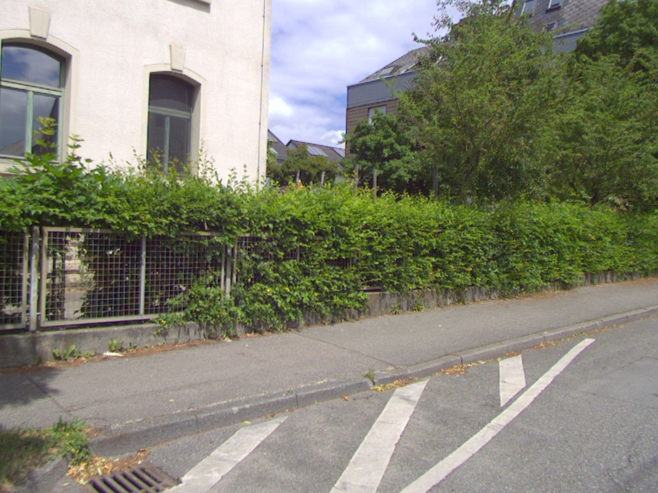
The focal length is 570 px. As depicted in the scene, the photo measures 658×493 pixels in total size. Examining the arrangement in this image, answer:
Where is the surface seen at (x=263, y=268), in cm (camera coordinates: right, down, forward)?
(-84, 27, 719)

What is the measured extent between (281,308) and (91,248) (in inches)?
102

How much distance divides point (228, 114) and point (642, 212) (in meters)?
13.4

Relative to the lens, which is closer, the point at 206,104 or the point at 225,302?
the point at 225,302

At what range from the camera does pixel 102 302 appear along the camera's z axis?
6.38 meters

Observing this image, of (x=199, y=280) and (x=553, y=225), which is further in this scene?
(x=553, y=225)

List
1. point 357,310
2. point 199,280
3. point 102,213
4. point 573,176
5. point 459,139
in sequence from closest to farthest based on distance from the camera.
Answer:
1. point 102,213
2. point 199,280
3. point 357,310
4. point 459,139
5. point 573,176

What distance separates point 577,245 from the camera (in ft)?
44.9

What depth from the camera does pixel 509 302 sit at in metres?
10.5

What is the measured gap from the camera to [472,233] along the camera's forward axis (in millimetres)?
10505

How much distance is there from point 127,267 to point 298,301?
7.66 ft

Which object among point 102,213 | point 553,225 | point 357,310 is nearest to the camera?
point 102,213

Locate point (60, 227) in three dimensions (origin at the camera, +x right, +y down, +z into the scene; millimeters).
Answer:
(-2651, -180, 5327)

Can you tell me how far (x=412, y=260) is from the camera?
9453mm

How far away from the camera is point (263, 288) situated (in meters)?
7.17

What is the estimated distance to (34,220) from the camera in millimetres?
5336

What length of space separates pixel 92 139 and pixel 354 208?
194 inches

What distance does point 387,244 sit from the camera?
9723mm

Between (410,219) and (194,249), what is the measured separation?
3.96 metres

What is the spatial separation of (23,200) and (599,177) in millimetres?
14506

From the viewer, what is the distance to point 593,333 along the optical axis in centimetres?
873

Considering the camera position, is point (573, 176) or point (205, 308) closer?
point (205, 308)

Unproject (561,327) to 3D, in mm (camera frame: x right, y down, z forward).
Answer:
(3159, 1062, 8447)
